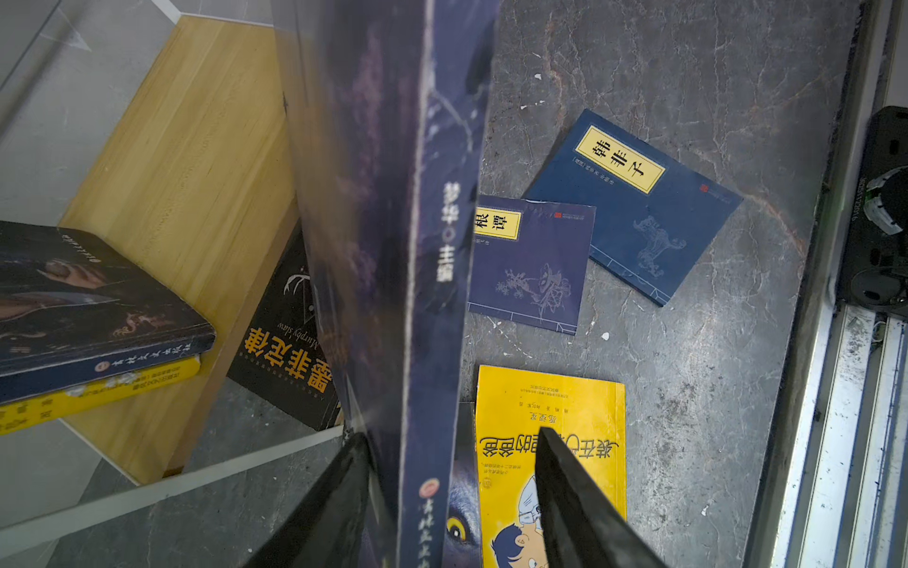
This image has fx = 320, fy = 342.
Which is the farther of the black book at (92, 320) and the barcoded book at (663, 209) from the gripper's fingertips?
the barcoded book

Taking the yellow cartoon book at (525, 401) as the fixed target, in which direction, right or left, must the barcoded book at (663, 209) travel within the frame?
left

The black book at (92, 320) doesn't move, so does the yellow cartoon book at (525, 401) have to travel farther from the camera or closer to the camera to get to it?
closer

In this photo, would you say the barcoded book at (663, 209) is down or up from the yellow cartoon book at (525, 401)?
up

